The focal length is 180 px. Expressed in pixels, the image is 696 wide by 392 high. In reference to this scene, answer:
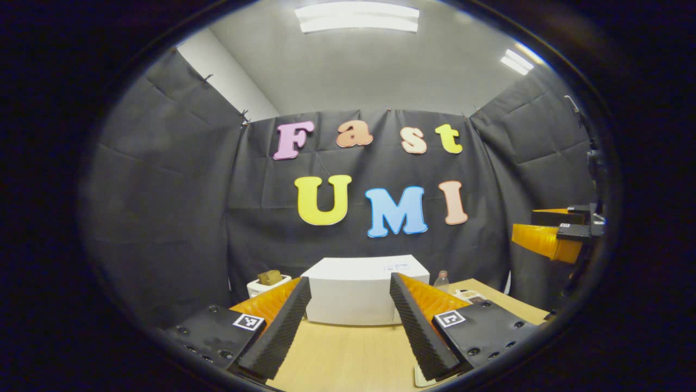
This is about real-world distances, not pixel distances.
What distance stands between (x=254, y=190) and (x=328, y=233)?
60.6 cm

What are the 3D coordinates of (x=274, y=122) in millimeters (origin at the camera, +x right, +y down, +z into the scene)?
(-616, -737, 1256)

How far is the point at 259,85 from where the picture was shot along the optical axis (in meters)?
2.003

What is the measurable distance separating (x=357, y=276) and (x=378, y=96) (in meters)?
2.763

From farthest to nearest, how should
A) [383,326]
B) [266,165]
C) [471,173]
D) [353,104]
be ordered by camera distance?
[353,104] > [266,165] > [471,173] > [383,326]

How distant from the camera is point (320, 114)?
1.266m

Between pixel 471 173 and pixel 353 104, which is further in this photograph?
pixel 353 104

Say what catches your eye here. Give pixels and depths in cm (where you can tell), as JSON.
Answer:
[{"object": "white microwave", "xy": [356, 291], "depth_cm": 50.3}, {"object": "wooden table", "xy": [342, 354]}]

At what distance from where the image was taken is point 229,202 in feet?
3.348

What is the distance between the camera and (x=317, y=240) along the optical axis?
3.248 ft

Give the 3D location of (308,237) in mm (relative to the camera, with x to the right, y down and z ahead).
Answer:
(-234, 259, 994)

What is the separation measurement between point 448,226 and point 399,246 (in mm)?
343

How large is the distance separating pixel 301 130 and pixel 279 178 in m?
0.473

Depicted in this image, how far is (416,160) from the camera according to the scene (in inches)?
41.93

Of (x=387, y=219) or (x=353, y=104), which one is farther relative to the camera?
(x=353, y=104)

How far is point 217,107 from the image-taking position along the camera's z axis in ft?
2.861

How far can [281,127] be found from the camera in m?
1.230

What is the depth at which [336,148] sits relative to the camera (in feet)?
3.805
